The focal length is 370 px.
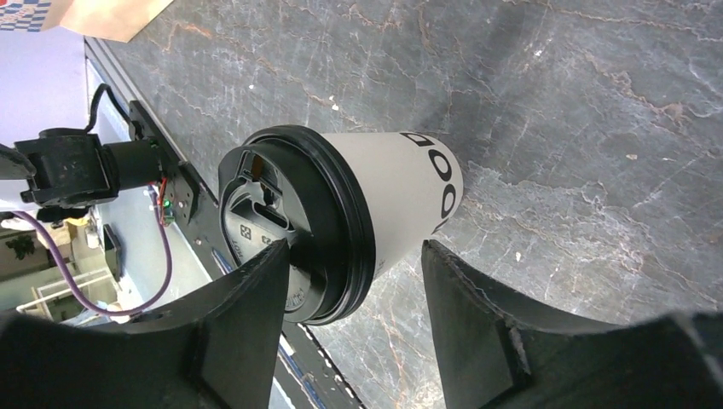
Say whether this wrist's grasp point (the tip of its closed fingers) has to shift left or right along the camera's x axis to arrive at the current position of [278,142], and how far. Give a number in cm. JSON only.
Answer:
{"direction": "left", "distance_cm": 3.1}

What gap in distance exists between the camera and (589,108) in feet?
0.552

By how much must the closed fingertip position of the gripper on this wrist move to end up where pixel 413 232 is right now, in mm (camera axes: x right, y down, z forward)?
(26, -5, 18)

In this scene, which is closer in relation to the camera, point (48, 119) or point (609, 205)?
point (609, 205)

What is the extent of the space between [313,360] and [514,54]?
1.097 feet

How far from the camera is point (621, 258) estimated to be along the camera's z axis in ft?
0.572

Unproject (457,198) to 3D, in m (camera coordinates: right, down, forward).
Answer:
(0.055, -0.004, 0.209)

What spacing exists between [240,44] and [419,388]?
33.2cm

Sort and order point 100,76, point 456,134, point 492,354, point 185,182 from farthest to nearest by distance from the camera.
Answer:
point 100,76
point 185,182
point 456,134
point 492,354

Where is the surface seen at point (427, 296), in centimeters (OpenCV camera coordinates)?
(2.5, 3.3, 13.5)

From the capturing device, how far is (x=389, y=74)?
23.6 cm

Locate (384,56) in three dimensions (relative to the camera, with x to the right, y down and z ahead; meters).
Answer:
(0.016, -0.095, 0.235)

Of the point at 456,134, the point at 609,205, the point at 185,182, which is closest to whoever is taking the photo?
the point at 609,205

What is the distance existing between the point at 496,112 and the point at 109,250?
921 mm

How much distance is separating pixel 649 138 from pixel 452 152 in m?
0.091

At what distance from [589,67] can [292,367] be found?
15.28 inches

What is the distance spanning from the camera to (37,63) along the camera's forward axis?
24.03 inches

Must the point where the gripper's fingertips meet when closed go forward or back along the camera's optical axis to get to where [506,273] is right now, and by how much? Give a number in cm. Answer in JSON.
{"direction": "forward", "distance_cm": 6.6}

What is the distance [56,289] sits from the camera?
3933 mm

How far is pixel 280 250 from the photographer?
0.129 meters

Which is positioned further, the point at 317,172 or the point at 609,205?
the point at 609,205

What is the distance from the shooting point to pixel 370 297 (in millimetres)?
301

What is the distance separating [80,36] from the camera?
0.625m

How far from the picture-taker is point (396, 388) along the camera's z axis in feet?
1.009

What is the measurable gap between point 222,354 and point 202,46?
38.7 centimetres

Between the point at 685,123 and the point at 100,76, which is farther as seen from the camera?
the point at 100,76

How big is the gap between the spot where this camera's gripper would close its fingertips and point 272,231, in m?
0.035
